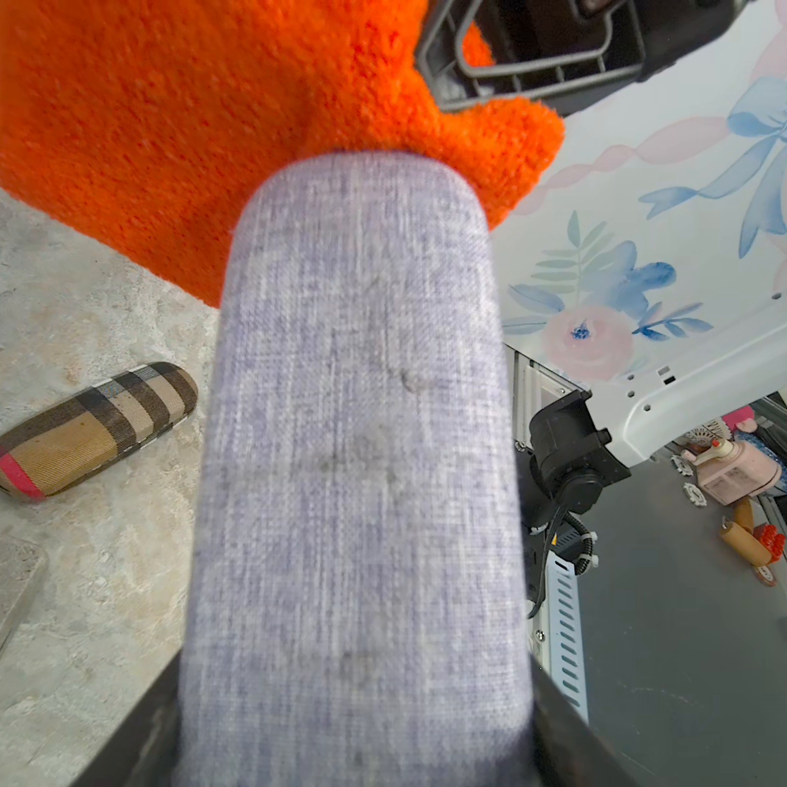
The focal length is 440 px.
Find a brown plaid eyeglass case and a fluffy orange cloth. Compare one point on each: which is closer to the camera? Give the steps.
Brown plaid eyeglass case: at (85, 433), depth ≈ 33.1 cm
Fluffy orange cloth: at (138, 107), depth ≈ 10.5 cm
Compare the depths: 10.5 < 33.1
Closer: fluffy orange cloth
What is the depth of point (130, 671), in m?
0.287
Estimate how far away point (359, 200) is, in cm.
9.1
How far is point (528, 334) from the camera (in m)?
0.724
